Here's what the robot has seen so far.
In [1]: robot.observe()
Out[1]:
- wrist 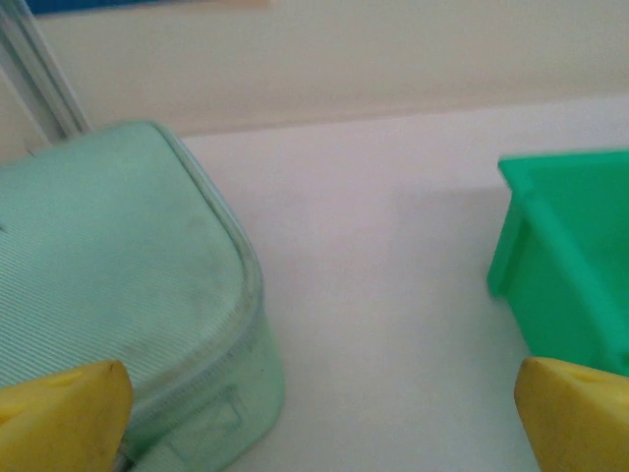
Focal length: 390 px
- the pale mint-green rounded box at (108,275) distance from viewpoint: 0.167 meters.
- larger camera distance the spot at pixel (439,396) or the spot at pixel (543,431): The spot at pixel (439,396).
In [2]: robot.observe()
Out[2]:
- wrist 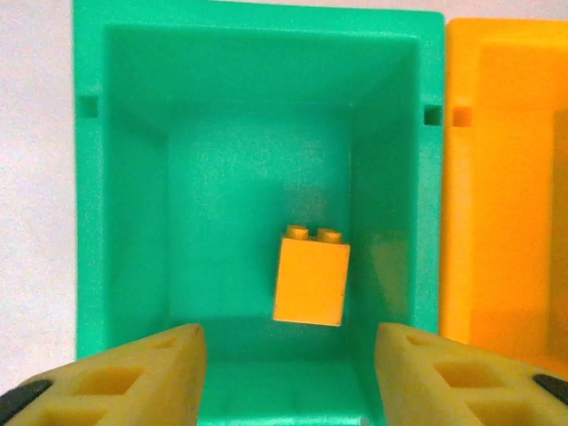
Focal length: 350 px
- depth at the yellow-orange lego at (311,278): 0.156 meters.
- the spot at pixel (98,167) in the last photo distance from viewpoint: 0.108 meters.
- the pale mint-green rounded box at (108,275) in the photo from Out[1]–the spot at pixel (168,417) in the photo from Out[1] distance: 0.068 meters.
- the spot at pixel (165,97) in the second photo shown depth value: 0.175 meters.
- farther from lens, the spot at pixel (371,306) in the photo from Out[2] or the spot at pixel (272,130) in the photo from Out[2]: The spot at pixel (272,130) in the photo from Out[2].
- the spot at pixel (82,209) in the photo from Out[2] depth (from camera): 0.108 meters.
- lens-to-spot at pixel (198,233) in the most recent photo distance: 0.185 meters.
